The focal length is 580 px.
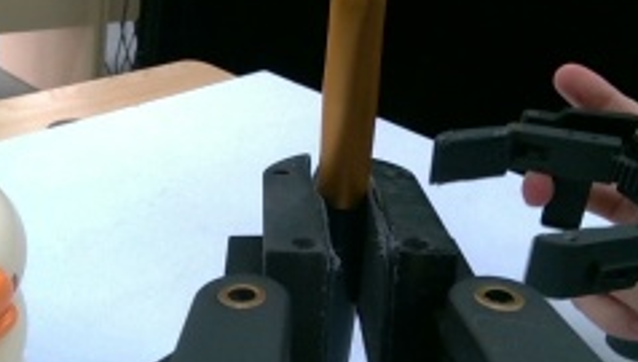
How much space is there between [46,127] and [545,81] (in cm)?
97.3

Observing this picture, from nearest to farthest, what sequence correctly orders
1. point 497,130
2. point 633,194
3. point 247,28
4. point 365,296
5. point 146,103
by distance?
1. point 365,296
2. point 633,194
3. point 497,130
4. point 146,103
5. point 247,28

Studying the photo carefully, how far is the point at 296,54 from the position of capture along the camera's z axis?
141.7cm

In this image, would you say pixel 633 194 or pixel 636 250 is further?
pixel 633 194

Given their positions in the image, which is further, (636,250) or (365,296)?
(636,250)

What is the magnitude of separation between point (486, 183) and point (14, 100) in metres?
0.428

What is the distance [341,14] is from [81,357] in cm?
22.4

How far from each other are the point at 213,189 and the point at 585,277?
0.259 metres

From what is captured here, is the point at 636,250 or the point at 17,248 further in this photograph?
the point at 636,250

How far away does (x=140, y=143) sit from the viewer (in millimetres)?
447

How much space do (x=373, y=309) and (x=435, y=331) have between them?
1.1cm

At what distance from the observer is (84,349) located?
25.8 cm

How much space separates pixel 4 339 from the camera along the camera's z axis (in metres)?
0.177

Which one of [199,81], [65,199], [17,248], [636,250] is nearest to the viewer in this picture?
[17,248]

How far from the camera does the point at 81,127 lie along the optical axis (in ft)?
1.471

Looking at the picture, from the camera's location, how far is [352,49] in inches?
3.58

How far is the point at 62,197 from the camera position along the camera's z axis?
35.8cm

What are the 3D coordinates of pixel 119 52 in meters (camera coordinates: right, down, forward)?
(-0.691, -0.443, 1.972)

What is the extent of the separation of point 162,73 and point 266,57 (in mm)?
835

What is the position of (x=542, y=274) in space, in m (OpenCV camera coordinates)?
(0.082, 0.035, 0.220)

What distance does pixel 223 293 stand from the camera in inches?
2.92

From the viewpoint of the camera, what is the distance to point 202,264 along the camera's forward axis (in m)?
0.335

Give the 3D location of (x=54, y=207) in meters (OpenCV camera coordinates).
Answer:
(-0.163, 0.016, 0.347)
